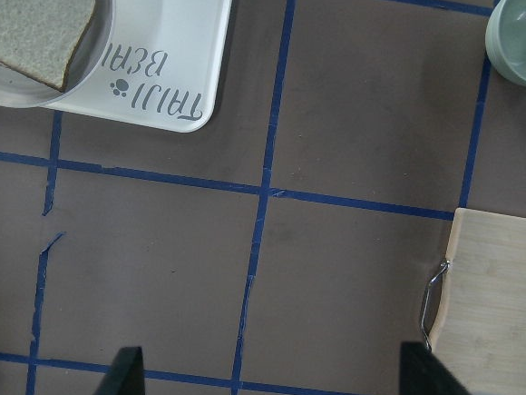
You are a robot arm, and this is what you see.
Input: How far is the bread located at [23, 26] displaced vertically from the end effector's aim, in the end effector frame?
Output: 0.20m up
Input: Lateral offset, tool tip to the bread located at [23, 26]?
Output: 0.23m left
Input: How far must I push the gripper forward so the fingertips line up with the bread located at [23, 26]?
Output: 0.29m
